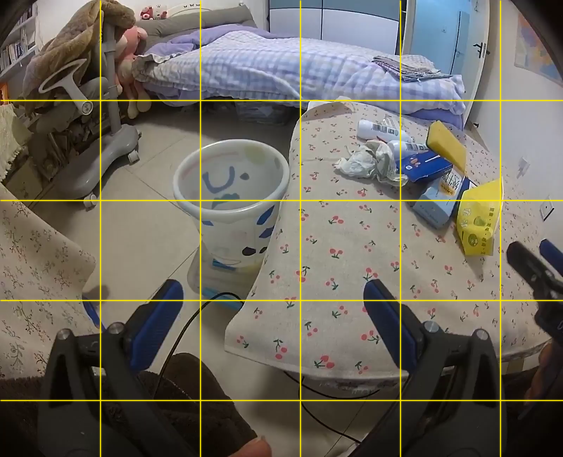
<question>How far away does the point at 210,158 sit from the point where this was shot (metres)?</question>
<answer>0.385</answer>
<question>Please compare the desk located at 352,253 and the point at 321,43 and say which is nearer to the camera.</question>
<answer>desk located at 352,253</answer>
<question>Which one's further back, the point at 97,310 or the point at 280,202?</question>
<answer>point at 97,310</answer>
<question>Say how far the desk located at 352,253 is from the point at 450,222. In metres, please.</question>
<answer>0.182</answer>
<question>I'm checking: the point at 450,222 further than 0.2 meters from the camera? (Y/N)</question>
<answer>Y</answer>
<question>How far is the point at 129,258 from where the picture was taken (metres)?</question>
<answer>0.568</answer>
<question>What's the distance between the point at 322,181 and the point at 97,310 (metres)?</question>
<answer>0.695</answer>
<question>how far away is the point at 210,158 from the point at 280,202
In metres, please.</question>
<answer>0.181</answer>
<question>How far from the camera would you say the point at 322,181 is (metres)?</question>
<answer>0.299</answer>
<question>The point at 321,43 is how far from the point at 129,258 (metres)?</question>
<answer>1.853</answer>
